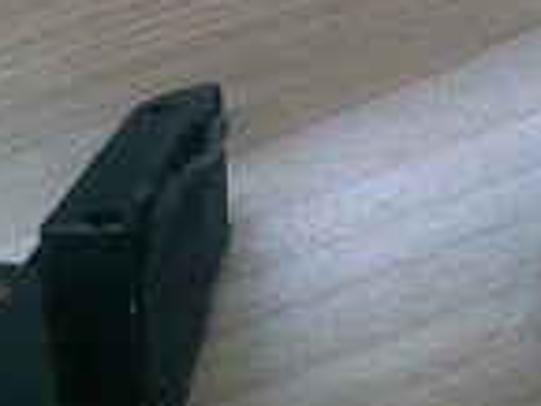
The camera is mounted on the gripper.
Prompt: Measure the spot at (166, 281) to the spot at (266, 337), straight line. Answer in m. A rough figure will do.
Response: About 0.03 meters.

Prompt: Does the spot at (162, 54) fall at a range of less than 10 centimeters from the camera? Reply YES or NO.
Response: NO

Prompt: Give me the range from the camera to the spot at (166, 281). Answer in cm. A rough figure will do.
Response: It's about 8 centimeters away.

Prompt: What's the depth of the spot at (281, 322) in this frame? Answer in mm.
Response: Close to 106 millimeters.

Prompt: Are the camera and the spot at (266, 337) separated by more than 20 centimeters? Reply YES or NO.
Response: NO

